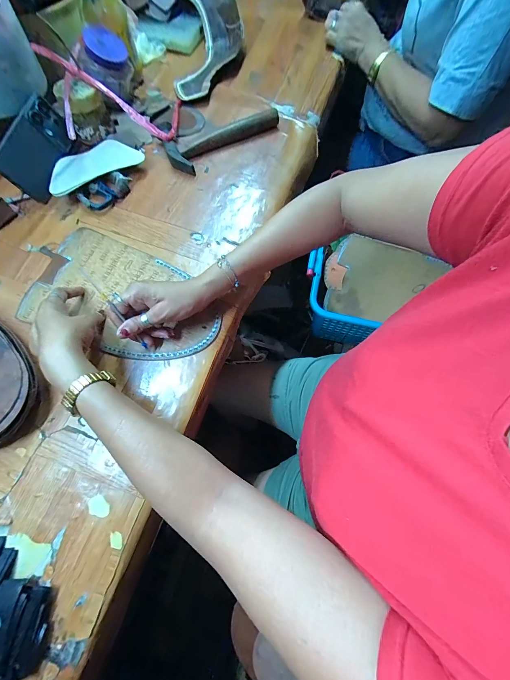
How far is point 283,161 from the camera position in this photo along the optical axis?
0.517 m

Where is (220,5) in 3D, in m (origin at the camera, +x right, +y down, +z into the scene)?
(-0.074, -0.698, 0.617)

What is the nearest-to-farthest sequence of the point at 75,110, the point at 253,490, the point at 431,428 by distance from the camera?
the point at 431,428
the point at 253,490
the point at 75,110

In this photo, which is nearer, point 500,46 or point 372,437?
point 372,437

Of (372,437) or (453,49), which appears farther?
(453,49)

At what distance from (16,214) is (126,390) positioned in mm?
380

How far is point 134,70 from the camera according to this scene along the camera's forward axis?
0.557 metres

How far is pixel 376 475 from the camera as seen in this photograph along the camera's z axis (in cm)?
21.6

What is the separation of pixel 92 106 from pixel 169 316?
0.417 m

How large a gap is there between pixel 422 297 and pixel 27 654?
1.751 feet

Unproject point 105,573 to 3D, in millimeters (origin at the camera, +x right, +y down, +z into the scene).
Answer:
(-167, 262, 300)

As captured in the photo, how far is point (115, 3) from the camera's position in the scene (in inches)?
19.92

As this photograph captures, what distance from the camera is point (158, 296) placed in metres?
0.344

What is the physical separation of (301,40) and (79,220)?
2.069ft

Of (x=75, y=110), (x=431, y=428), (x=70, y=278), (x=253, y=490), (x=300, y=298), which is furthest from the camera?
(x=300, y=298)

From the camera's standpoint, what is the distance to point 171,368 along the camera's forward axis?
386mm

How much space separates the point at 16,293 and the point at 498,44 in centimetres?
81.8

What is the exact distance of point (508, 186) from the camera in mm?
197

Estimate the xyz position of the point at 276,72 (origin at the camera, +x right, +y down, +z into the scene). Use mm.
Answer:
(45, -561, 619)

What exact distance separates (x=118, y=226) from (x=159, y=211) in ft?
0.240

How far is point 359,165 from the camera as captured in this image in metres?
0.776

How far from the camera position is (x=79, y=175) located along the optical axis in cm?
48.8

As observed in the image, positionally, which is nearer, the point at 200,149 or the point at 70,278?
the point at 70,278
